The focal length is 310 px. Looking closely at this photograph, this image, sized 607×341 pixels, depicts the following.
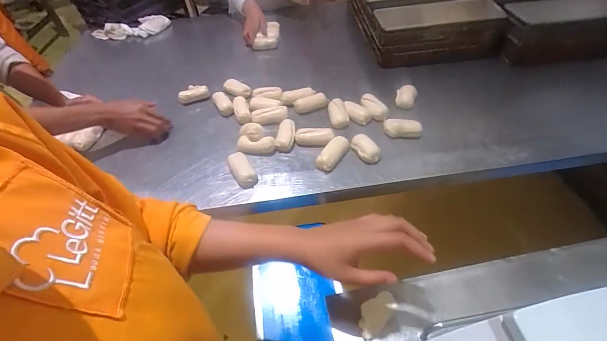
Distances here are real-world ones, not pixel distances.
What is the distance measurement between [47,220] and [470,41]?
97.9 cm

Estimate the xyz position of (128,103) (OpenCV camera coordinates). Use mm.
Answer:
(-442, -170, 781)

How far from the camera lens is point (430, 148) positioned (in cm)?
70.4

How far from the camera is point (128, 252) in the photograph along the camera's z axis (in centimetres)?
21.9

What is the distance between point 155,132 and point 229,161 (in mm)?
243

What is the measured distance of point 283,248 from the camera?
0.393m

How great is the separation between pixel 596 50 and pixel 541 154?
300mm

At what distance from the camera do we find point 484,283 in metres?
0.411

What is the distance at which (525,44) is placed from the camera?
79.5 centimetres

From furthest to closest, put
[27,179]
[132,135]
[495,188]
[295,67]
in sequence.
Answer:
[295,67], [495,188], [132,135], [27,179]

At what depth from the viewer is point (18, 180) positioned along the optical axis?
7.45 inches

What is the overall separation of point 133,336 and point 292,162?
1.858 ft

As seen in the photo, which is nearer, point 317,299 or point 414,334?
point 414,334

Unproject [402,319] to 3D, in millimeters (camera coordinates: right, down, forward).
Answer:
(129, 195, 406)

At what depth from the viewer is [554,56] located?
775 millimetres

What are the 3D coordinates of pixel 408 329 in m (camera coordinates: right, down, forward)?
(0.135, 0.204, 0.399)

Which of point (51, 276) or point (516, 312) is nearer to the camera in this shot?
point (51, 276)

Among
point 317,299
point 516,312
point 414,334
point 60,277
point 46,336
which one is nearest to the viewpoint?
point 46,336

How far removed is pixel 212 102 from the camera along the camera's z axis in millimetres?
893

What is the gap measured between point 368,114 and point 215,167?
0.394 meters

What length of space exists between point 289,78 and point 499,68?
32.47 inches

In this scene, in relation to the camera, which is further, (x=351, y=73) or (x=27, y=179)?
(x=351, y=73)

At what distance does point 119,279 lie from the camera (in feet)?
0.658
